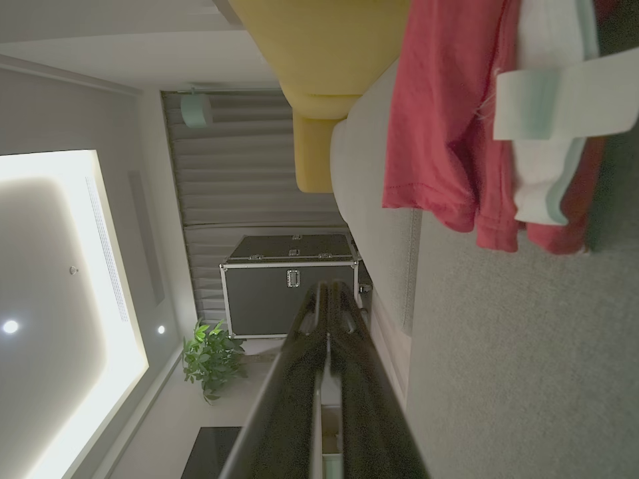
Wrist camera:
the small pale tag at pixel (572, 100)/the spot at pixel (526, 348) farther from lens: spot at pixel (526, 348)
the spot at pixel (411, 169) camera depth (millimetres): 232
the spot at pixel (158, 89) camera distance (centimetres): 340
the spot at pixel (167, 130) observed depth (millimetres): 3549
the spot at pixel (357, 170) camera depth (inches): 40
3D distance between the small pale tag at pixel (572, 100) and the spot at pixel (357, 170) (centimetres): 90
